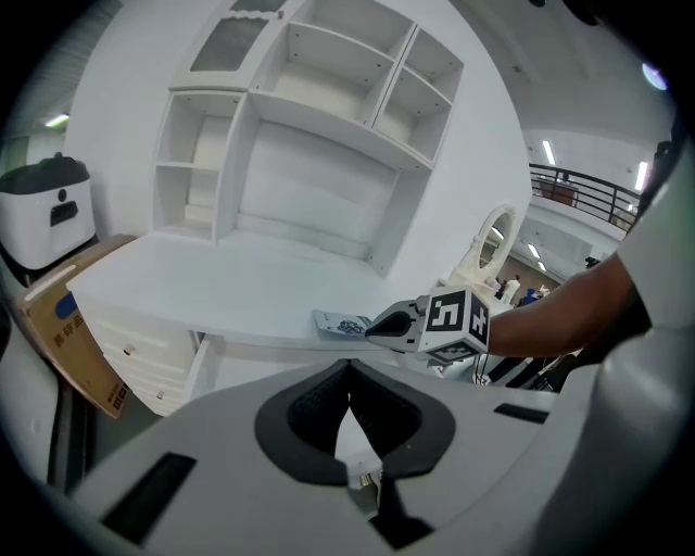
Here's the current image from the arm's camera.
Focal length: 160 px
From this vantage point, how far off is pixel <427, 326>? No need to be exact. Don't use digits.
Nineteen centimetres.
Is pixel <196, 248> nearer to the camera than pixel <419, 252>, or the other way round?
Pixel <196, 248>.
which one closer to camera, pixel <324, 196> or pixel <222, 290>?
Pixel <222, 290>.
